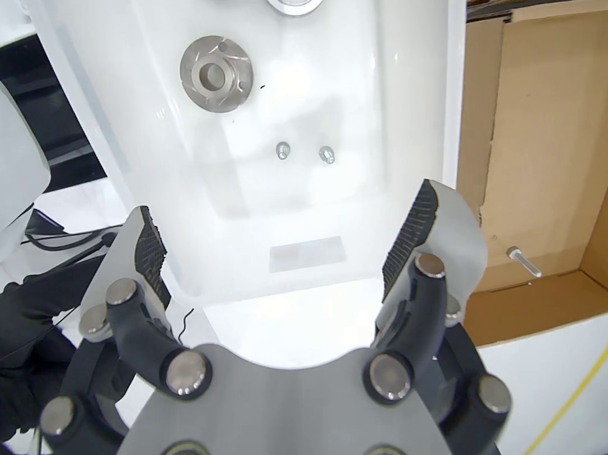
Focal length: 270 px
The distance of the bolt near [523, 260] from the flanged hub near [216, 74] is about 36.8 centimeters.
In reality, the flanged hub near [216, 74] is 5.3 centimeters wide.
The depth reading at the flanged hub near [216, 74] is 19.5 centimeters.
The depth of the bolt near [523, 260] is 28.2 centimeters.
